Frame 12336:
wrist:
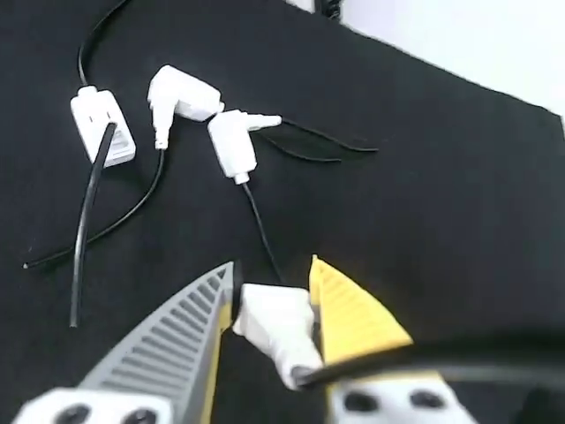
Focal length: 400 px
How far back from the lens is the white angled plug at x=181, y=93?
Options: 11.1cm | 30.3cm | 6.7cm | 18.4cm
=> 30.3cm
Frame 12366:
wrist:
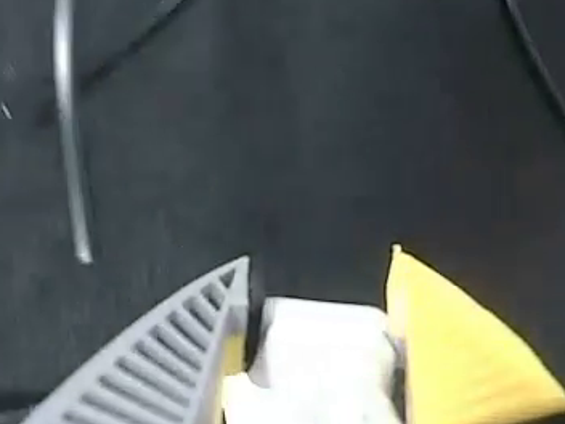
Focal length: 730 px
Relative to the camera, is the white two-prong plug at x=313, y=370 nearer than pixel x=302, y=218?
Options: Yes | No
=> Yes
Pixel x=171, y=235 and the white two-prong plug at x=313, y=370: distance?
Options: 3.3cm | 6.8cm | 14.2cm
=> 14.2cm
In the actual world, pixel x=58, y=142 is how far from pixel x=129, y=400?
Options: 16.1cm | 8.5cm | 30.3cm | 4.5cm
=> 16.1cm
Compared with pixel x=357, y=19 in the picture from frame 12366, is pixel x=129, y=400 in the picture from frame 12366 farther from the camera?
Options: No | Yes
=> No
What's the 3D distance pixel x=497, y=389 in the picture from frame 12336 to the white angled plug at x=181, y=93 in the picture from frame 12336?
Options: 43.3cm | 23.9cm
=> 43.3cm
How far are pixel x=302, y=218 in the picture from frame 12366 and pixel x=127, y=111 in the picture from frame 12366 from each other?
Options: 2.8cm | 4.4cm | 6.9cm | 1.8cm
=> 6.9cm
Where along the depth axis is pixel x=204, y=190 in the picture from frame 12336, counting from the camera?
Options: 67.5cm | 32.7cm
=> 32.7cm
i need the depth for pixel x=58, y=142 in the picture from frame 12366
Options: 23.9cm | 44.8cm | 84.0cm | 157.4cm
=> 23.9cm
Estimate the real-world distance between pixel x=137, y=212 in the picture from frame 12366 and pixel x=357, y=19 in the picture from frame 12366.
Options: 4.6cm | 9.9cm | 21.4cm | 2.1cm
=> 9.9cm
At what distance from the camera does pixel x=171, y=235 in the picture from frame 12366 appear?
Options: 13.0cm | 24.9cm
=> 24.9cm
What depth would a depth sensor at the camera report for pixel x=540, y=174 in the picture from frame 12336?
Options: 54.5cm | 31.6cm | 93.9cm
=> 54.5cm
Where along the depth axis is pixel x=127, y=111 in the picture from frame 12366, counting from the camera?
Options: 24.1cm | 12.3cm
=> 24.1cm
